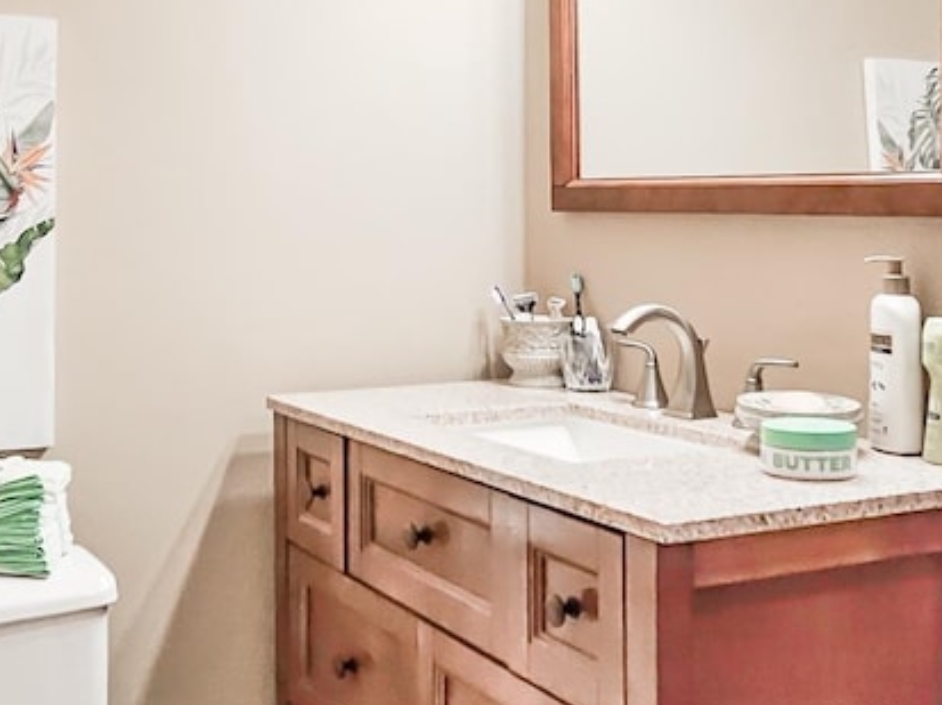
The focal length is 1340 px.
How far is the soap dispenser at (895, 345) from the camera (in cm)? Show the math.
Endpoints: (895, 258), (895, 456)
Physical size ~ 23.6 cm
Size in pixels = 456 - 258 = 198 px
Distance from the camera = focal length * physical size / size in pixels = 1340 * 23.6 / 198 = 159.7 cm
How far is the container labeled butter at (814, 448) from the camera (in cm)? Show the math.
Endpoints: (758, 447), (859, 447)
Physical size ~ 11.3 cm
Size in pixels = 859 - 758 = 101 px
Distance from the camera = focal length * physical size / size in pixels = 1340 * 11.3 / 101 = 149.9 cm
